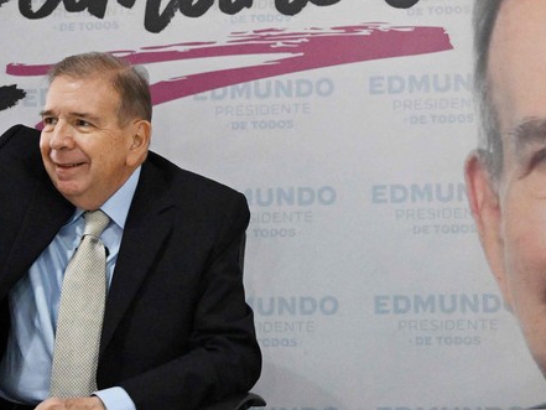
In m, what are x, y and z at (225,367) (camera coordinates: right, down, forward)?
(-0.11, 0.36, 2.21)

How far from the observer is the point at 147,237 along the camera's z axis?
236 cm

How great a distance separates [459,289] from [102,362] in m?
1.20

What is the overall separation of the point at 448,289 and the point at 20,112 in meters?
1.47

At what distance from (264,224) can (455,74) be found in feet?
2.48

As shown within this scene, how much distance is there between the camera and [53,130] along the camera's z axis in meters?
2.45

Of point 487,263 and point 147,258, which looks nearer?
point 147,258

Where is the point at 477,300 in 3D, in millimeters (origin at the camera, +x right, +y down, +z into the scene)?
(630, 293, 2989)

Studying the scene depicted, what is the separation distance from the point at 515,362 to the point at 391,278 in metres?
0.45

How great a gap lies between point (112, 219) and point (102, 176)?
0.36 ft

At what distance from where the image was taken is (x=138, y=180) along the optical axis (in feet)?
8.18

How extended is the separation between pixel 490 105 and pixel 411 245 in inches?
19.5

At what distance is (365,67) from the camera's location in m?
2.99

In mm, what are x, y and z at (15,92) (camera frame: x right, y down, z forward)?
(-830, -365, 3127)

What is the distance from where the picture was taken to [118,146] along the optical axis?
8.10ft

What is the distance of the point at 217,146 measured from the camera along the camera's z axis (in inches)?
121

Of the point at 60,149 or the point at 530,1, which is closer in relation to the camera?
the point at 60,149

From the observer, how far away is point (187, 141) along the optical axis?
10.1 ft

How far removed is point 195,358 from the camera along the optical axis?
2190 millimetres

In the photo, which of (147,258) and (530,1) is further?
(530,1)

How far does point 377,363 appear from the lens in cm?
304
